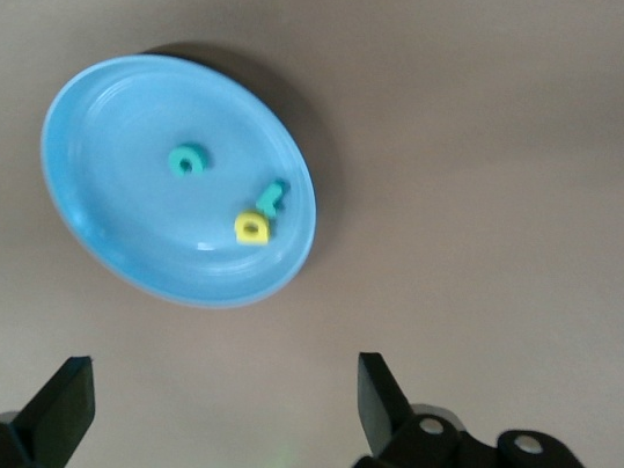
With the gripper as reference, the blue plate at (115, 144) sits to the left.
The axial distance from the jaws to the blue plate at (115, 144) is 16 cm.
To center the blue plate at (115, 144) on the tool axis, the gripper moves 9 cm to the left and 8 cm up.
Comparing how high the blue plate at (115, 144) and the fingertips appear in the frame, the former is higher.
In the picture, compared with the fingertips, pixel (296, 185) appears higher.
